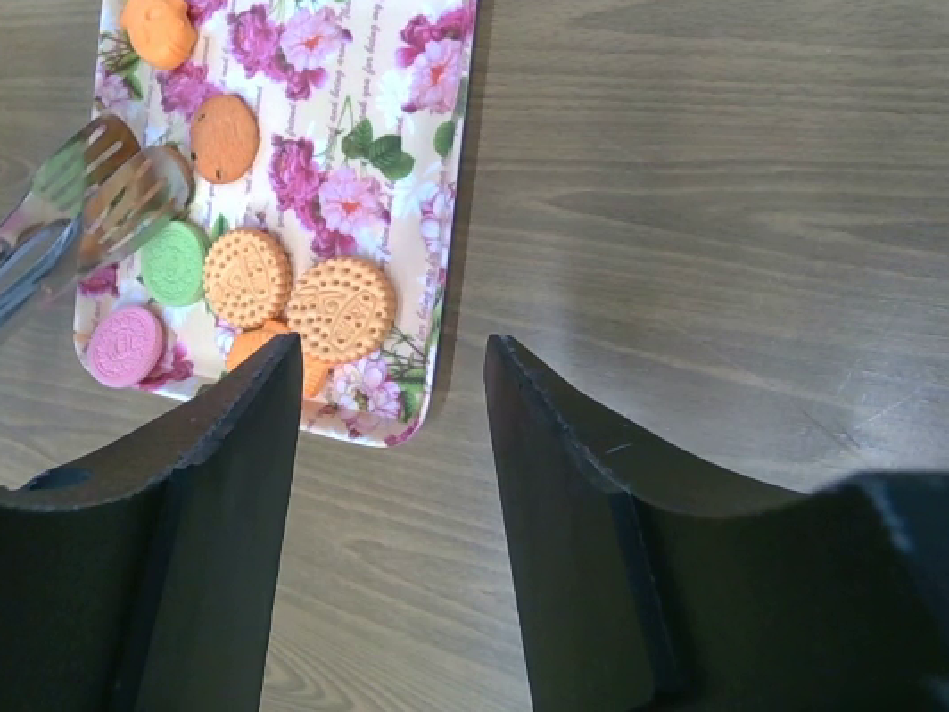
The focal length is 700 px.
**Question:** With the camera's leftward direction counted as positive, is the sideways correction the gripper needs to line up with the pink cookie at <127, 341> positive or negative?
A. negative
B. positive
**Answer:** B

**Question:** Panning which way, left or right, would be a mistake if you want the pink cookie at <127, 341> centred in the shot?
A. left
B. right
**Answer:** B

